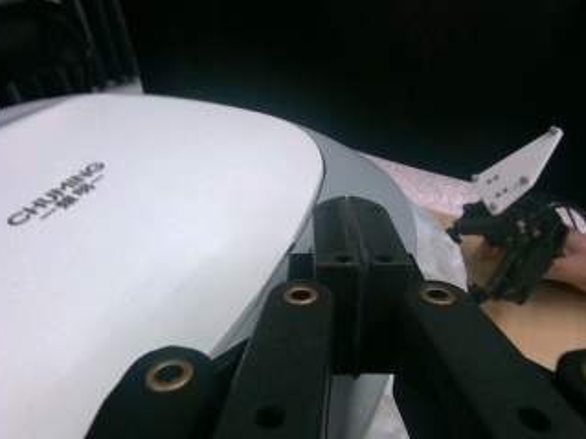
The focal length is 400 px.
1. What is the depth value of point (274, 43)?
1.265 metres
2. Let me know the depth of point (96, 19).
1.178 metres
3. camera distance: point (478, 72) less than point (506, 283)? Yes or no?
No
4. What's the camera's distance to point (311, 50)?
1.233 metres
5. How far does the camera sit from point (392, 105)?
1.227 metres
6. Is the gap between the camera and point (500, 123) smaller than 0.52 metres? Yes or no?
No
